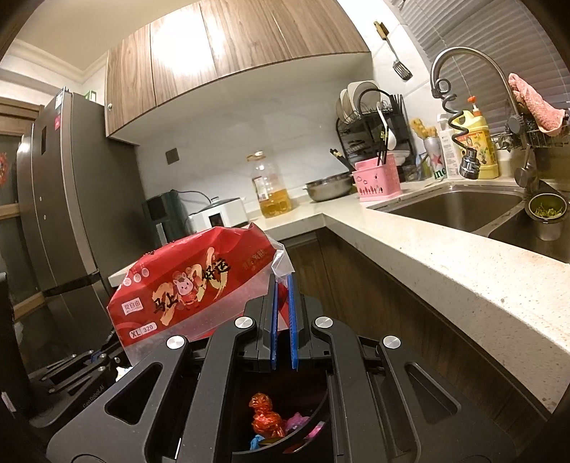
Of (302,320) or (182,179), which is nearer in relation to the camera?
(302,320)

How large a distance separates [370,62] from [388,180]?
84.0cm

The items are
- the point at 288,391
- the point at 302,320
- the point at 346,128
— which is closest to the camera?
the point at 302,320

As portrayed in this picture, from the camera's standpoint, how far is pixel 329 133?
4.065 ft

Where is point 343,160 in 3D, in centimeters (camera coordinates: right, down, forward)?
(21.4, -25.8, 75.5)

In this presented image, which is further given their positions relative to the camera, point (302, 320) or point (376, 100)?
point (376, 100)

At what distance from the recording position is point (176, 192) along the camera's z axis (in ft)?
3.789

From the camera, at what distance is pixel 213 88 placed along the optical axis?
89.8 centimetres

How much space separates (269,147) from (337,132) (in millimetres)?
436

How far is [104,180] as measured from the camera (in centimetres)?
83.8

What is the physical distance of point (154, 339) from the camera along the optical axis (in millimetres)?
133

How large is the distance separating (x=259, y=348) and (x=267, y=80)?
4.183 ft

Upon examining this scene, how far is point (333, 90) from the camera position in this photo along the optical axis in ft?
3.879

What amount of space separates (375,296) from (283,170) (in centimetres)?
96.9

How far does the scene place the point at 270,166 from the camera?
1063 millimetres

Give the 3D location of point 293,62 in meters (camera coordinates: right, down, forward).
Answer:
(0.046, -0.844, 0.854)

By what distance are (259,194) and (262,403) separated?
3.003 ft

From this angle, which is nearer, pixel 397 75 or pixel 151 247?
pixel 397 75

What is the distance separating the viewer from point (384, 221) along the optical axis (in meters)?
0.396

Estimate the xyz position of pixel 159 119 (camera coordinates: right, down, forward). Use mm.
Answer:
(-719, -638, 987)

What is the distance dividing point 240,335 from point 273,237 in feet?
2.225

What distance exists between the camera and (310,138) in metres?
1.242

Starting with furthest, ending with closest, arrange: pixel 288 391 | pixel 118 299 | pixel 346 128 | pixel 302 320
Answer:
1. pixel 346 128
2. pixel 288 391
3. pixel 118 299
4. pixel 302 320
